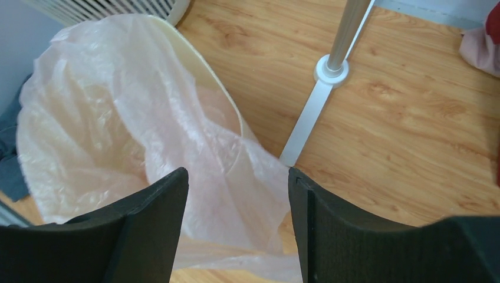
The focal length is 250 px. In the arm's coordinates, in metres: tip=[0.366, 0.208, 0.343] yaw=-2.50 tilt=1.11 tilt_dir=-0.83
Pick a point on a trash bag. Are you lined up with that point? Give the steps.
Trash bag: pixel (129, 115)
Where the gripper would land if it went straight down: (252, 179)
Gap right in the image: about -0.094 m
Gap up in the image: about 0.049 m
Image right, in the arm's axes = (cos(yaw), sin(yaw)) = (cos(-2.50), sin(-2.50)) = (-0.801, -0.598)
Image up, in the arm's axes = (-sin(yaw), cos(yaw)) = (0.598, -0.801)
Move = gap right * image right + gap up * image up = -0.094 * (-0.801, -0.598) + 0.049 * (0.598, -0.801) = (0.105, 0.017) m
Goal = tip + move = (0.366, 0.208) + (0.105, 0.017) = (0.471, 0.225) m
Length of the move = sqrt(0.105^2 + 0.017^2) = 0.106 m
Lined up (within 0.02 m)? 0.106 >= 0.02, so no
